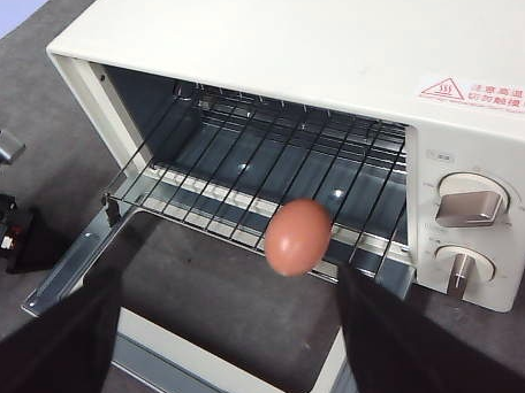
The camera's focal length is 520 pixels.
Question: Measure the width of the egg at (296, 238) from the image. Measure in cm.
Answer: 4.5

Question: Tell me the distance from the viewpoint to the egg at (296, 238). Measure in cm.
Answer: 36.4

